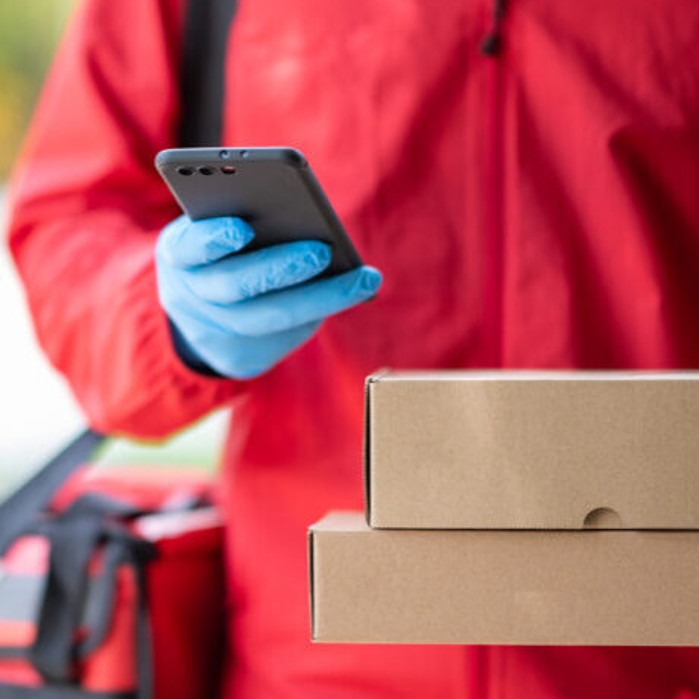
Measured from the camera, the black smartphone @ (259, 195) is 1.17 m away.
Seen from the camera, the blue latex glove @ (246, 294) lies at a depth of 1.22 m.
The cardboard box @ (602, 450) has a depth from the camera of 1.12 m.
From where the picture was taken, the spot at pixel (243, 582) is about 1.41 m away.
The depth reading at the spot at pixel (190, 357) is 1.32 m.
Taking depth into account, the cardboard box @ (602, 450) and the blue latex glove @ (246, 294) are 0.20 m apart.
